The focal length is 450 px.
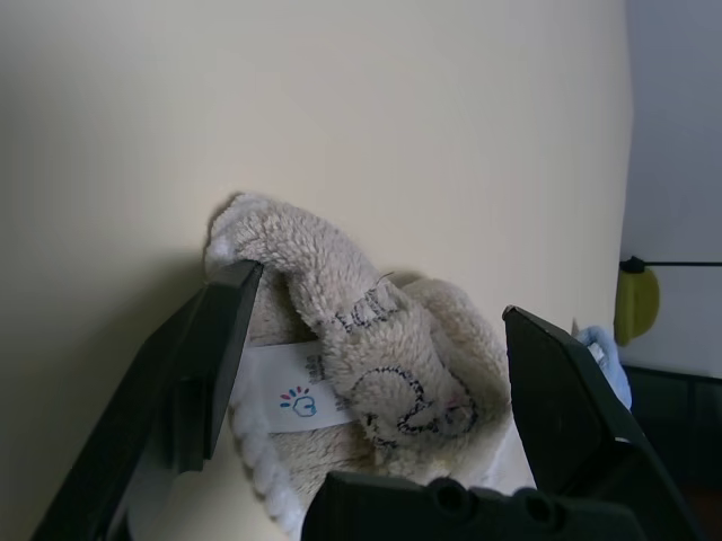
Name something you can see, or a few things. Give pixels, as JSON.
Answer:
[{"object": "black embroidered logo", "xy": [395, 388]}, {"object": "white care tag", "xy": [296, 400]}]

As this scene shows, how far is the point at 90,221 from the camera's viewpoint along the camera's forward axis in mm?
98

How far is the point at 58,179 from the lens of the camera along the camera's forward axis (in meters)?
0.094

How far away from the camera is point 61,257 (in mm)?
95

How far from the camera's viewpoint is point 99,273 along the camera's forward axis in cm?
10.0

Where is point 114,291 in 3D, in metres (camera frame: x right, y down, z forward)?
(-0.057, 0.004, 0.103)

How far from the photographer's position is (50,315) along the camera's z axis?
0.307 feet

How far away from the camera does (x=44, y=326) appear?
3.66 inches

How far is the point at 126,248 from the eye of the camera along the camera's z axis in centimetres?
10.5

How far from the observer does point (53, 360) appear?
9.4cm
